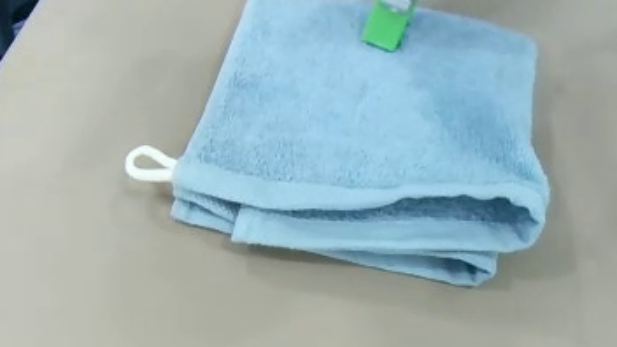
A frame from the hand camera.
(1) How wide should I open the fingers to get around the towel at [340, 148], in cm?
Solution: Looks like 19.2 cm.
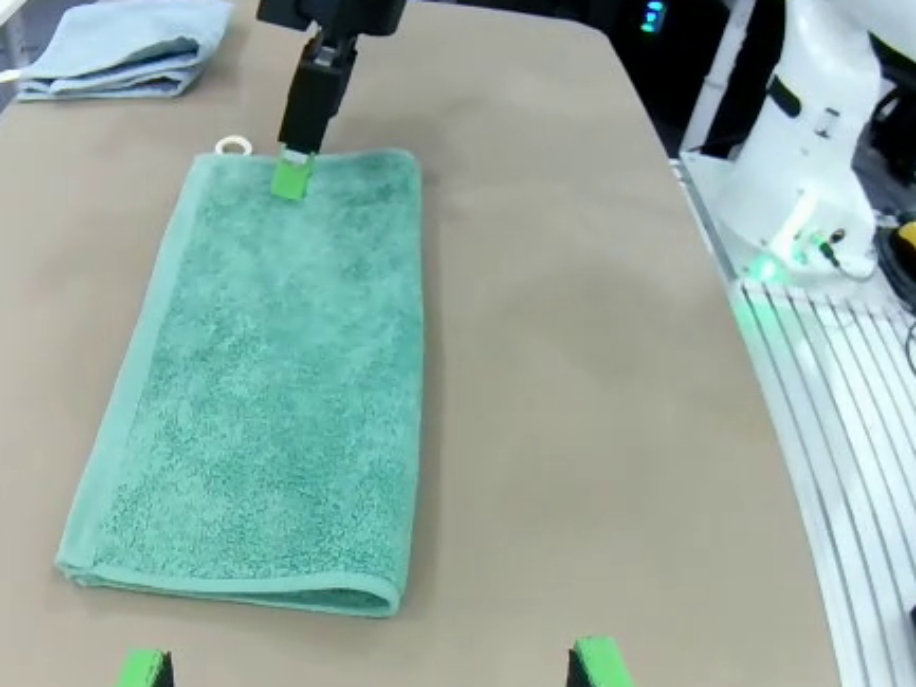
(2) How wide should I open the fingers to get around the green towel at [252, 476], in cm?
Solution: Looks like 17.0 cm.
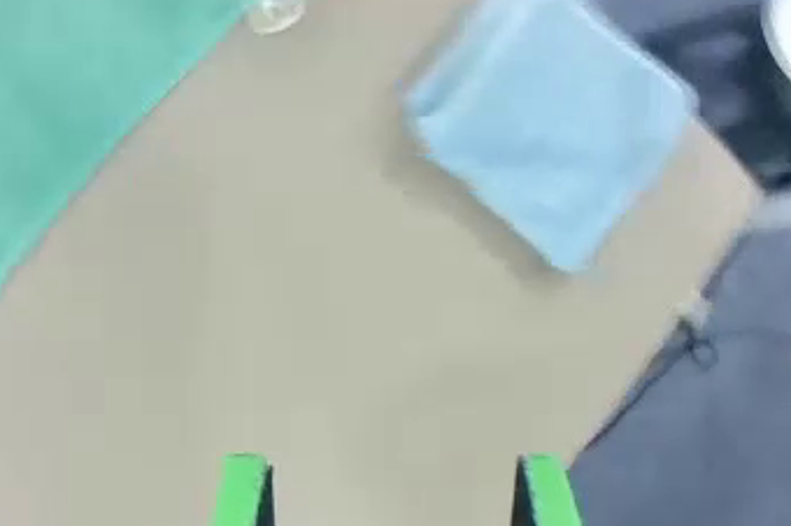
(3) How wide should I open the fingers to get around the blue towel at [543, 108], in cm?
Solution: Looks like 18.0 cm.
